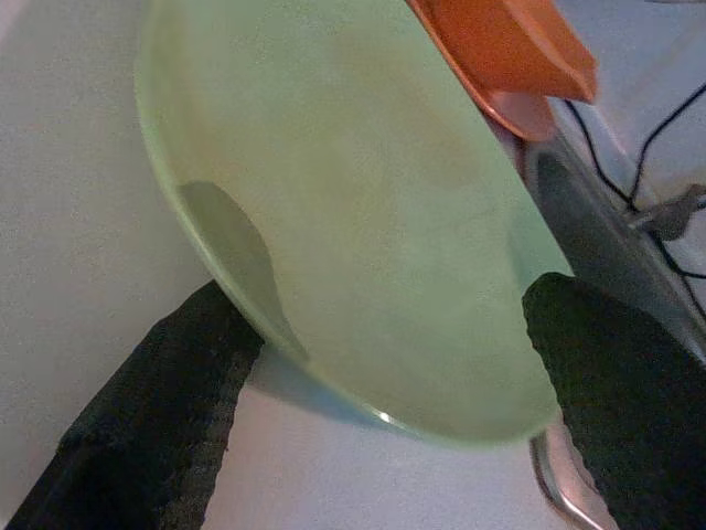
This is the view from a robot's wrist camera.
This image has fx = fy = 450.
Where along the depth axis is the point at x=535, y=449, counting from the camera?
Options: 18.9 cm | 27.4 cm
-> 18.9 cm
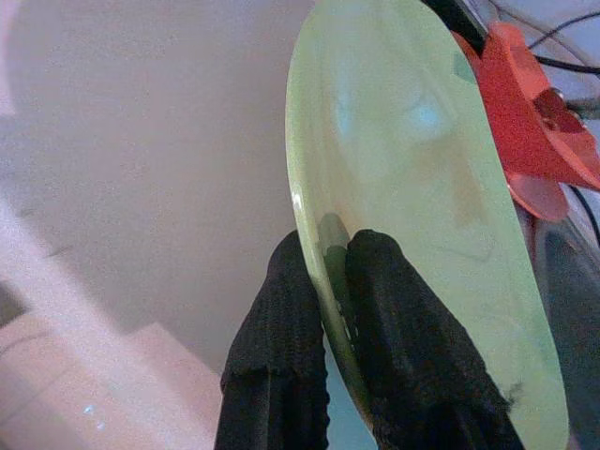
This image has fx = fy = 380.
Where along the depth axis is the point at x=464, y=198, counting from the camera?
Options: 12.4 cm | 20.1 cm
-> 20.1 cm
